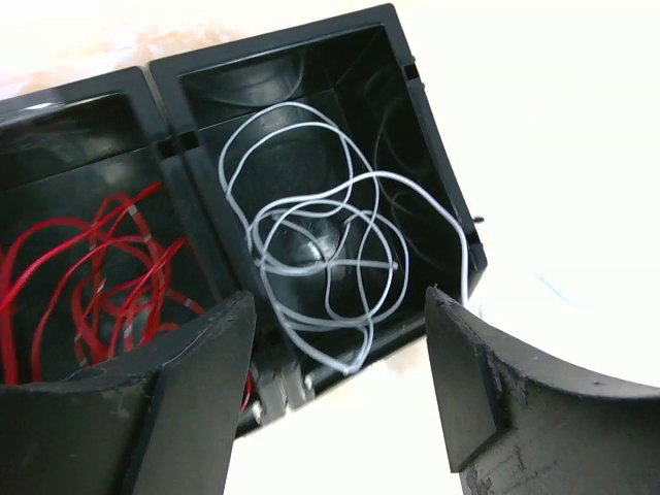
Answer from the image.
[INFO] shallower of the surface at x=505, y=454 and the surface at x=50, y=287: surface at x=505, y=454
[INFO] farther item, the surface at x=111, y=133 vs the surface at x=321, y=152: surface at x=321, y=152
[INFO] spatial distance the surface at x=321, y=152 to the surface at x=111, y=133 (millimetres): 120
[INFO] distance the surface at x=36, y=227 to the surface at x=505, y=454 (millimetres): 235
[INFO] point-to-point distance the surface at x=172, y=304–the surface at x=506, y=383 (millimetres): 197
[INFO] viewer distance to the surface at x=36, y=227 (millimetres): 208
